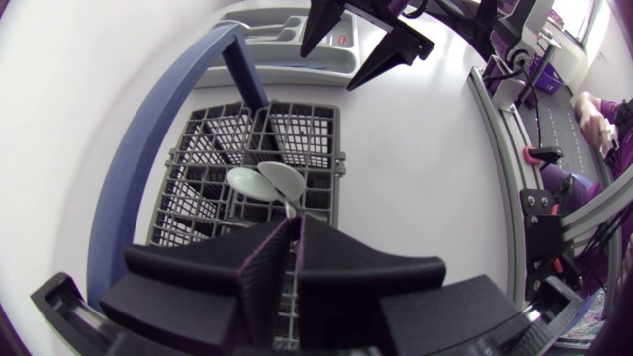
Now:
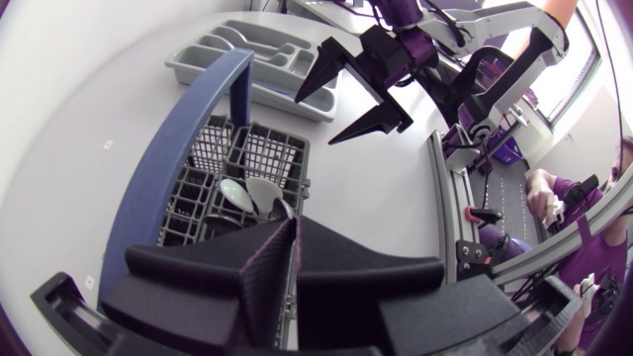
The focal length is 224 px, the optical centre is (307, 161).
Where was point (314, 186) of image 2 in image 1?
[353, 157]
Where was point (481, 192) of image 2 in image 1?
[532, 127]
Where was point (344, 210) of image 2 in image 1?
[392, 176]
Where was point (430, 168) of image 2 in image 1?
[478, 111]
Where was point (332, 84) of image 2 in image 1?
[350, 43]
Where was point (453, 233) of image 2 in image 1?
[515, 182]
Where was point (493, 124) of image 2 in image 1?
[529, 46]
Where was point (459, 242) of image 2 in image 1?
[523, 192]
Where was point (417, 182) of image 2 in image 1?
[467, 128]
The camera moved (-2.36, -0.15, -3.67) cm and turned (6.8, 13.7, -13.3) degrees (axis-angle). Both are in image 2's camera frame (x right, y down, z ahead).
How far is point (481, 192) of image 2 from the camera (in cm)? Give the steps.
Match in image 1: (532, 127)
Lens distortion: too large to triangulate
Depth ~ 155.0 cm
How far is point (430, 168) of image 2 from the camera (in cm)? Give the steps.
Match in image 1: (478, 111)
Lens distortion: too large to triangulate
Depth ~ 44.0 cm
